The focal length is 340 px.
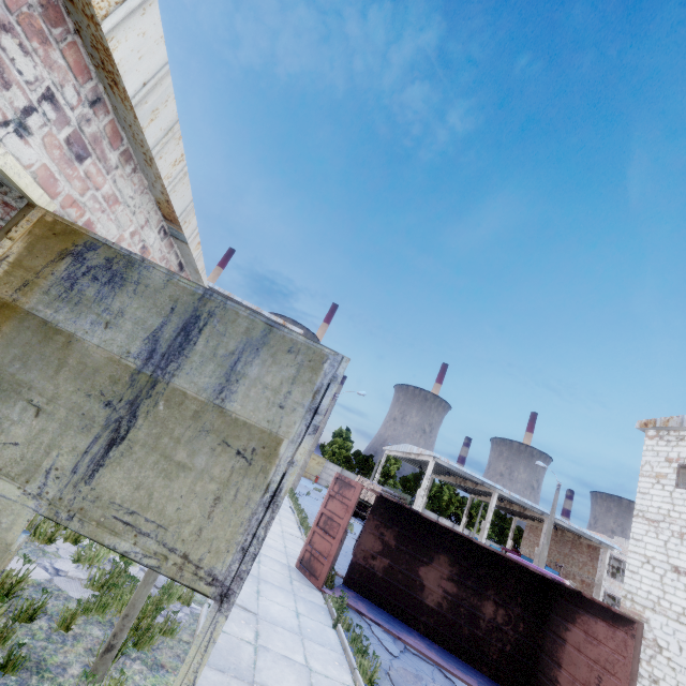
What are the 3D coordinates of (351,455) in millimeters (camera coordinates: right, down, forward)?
(1525, 21247, 65062)

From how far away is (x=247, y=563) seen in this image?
2.18m

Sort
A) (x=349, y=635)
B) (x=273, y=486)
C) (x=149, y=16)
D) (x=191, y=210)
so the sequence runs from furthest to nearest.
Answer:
(x=349, y=635) → (x=191, y=210) → (x=149, y=16) → (x=273, y=486)

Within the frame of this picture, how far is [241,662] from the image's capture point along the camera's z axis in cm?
536

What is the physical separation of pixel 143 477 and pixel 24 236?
6.71 ft

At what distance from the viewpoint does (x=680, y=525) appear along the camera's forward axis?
1348 cm

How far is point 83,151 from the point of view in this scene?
9.37 feet

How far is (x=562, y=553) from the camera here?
127 ft

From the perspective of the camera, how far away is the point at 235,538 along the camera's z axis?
7.27 feet

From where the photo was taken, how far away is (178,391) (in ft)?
7.96

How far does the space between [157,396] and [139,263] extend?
3.48ft

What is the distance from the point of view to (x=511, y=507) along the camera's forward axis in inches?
1500

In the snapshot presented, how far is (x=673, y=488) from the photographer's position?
1430cm

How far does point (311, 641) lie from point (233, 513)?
6.85m

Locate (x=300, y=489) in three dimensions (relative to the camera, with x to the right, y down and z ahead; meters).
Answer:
(-4.22, 14.60, 34.22)

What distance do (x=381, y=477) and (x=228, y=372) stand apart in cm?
6151

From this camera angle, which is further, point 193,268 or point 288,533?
point 288,533

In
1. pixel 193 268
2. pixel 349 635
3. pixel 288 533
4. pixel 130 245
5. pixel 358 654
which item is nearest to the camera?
pixel 130 245

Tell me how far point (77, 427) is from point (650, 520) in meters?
20.4

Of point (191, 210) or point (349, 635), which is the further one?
point (349, 635)

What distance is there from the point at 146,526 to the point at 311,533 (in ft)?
32.9

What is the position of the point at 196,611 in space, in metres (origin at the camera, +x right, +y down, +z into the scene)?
(-2.59, 4.75, 6.07)

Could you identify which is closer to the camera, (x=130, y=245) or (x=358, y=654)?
(x=130, y=245)
